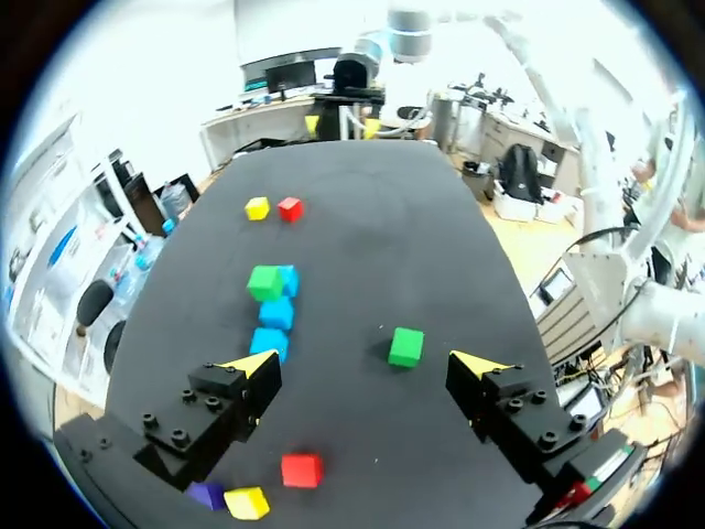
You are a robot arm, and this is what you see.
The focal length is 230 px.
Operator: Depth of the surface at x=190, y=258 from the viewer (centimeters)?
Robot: About 34.7 centimeters
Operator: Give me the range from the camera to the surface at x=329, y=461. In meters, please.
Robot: About 0.167 meters
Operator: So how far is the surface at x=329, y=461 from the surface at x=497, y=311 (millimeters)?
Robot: About 272 millimeters
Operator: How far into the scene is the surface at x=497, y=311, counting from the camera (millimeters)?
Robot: About 273 millimeters
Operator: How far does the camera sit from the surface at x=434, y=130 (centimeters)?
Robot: About 239.0 centimeters
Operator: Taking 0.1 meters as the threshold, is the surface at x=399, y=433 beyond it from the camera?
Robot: Yes
